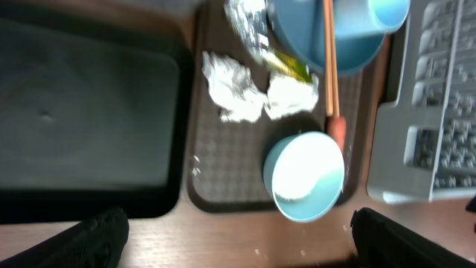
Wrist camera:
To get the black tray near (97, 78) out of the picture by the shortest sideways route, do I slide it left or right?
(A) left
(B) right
(A) left
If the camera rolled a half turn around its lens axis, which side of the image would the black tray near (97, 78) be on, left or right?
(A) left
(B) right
(B) right
